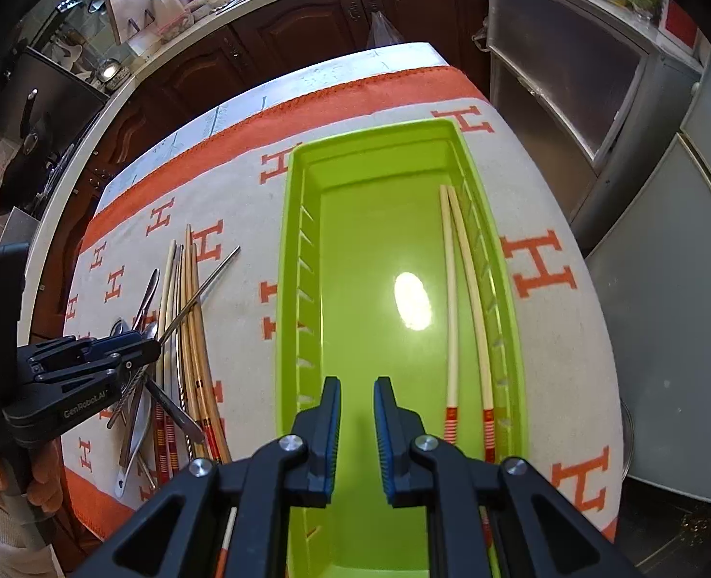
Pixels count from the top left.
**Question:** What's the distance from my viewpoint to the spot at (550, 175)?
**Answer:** About 634 millimeters from the camera.

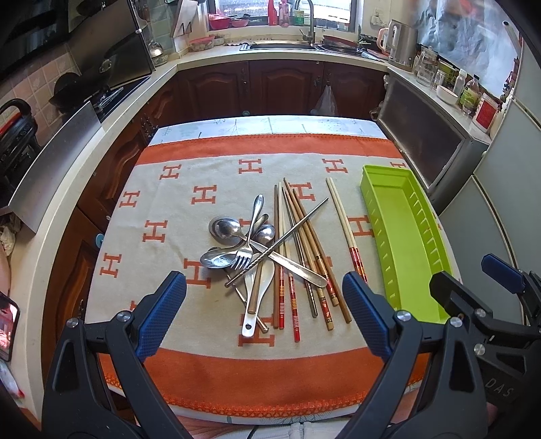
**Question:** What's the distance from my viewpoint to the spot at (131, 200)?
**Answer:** About 370 millimeters from the camera.

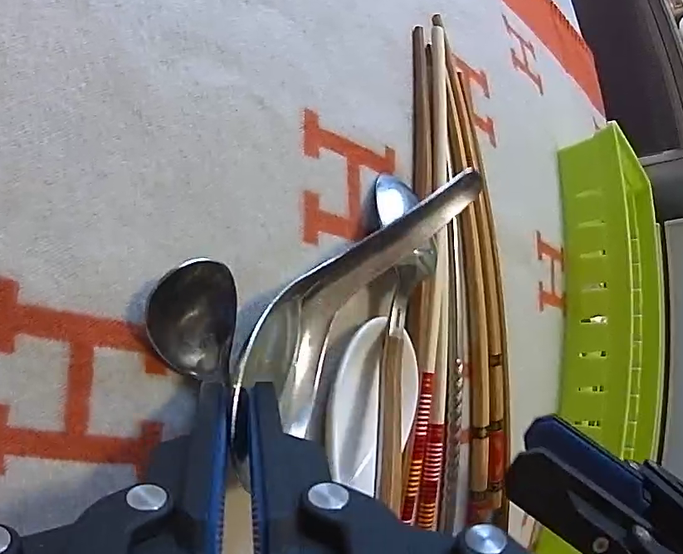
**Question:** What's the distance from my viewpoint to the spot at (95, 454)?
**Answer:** About 105 millimeters from the camera.

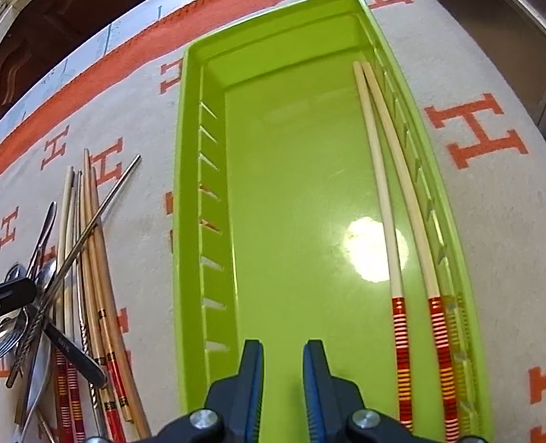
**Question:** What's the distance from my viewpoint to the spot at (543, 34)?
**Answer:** About 418 millimeters from the camera.

